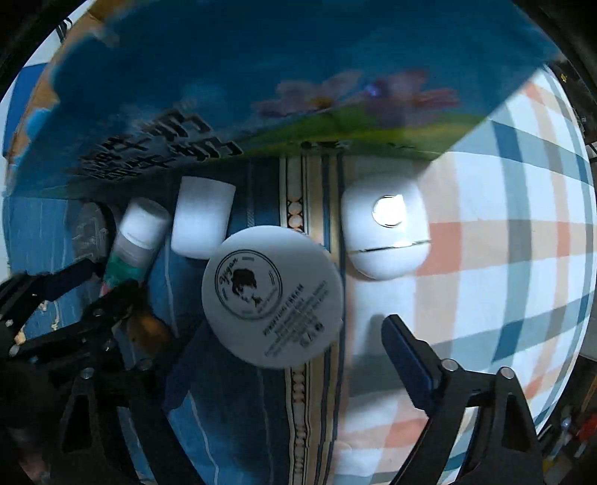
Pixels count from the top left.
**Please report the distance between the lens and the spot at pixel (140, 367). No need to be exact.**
Looks like 7cm.

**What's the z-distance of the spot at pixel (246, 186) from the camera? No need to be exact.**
Maybe 13cm.

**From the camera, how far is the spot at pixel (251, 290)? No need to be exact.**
Close to 10cm.

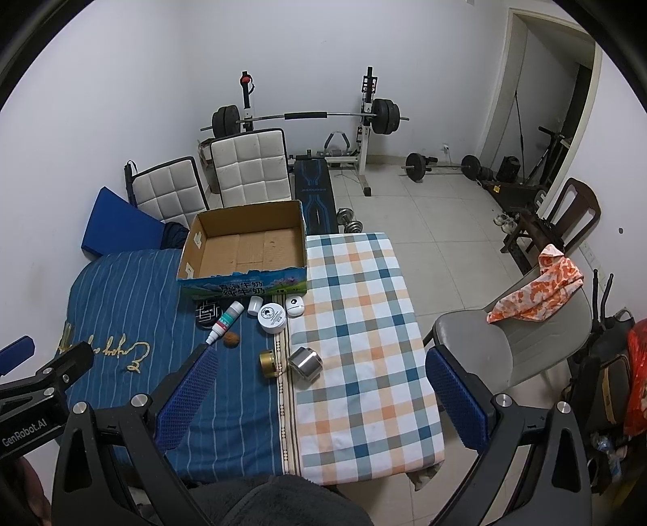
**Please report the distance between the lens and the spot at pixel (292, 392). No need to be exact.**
Looks like 50cm.

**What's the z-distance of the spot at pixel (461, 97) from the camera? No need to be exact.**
Maybe 175cm.

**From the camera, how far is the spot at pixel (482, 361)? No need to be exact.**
Close to 79cm.

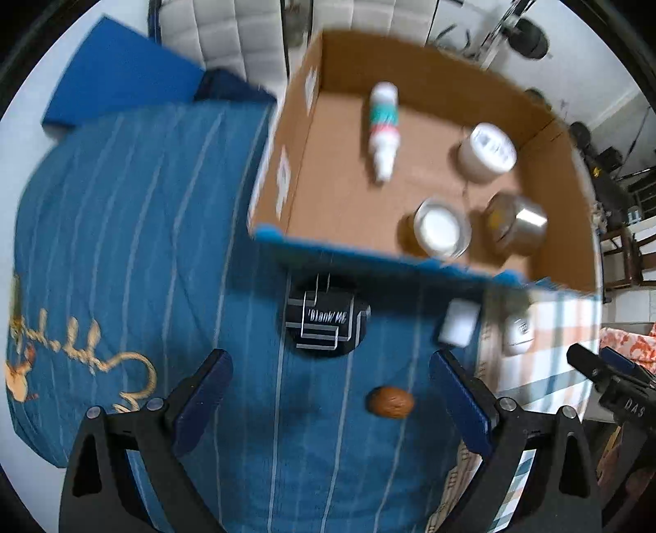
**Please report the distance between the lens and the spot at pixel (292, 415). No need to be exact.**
Looks like 21cm.

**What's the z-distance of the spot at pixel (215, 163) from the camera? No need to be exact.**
Maybe 24cm.

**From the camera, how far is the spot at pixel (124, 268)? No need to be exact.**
Close to 22cm.

